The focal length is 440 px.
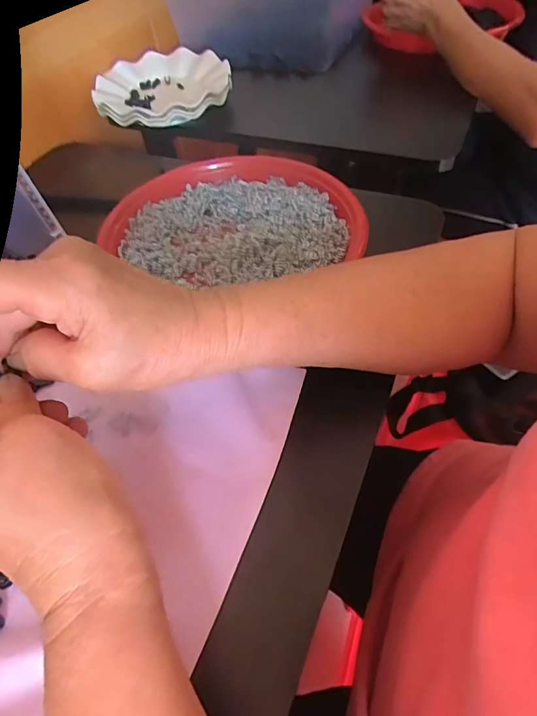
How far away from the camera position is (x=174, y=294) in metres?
0.22

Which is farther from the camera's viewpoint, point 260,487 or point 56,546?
point 260,487

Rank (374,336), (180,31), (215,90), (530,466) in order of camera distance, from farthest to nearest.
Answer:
(180,31) → (215,90) → (374,336) → (530,466)

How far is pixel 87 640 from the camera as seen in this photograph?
155 millimetres

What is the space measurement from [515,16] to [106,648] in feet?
3.11

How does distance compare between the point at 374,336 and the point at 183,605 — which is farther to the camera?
the point at 374,336

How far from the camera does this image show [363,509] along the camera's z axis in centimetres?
52.5

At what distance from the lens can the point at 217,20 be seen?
0.79 metres

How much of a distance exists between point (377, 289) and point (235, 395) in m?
0.12

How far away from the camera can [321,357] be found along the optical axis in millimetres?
260

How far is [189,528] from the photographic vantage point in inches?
10.18

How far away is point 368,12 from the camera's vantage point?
65.9 centimetres

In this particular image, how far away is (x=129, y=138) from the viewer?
626 millimetres

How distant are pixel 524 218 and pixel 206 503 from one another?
725 millimetres

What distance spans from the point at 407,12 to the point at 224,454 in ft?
2.16

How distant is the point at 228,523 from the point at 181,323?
124 millimetres

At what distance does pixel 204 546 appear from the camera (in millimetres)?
251

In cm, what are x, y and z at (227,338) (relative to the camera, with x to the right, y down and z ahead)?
(-2.2, -1.0, 23.2)

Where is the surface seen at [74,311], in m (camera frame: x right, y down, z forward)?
(-0.083, -0.020, 0.186)

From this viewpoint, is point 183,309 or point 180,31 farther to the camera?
point 180,31

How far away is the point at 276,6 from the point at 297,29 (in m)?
0.04

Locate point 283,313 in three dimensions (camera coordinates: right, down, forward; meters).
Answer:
(0.009, -0.025, 0.247)

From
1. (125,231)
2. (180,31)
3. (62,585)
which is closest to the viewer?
(62,585)
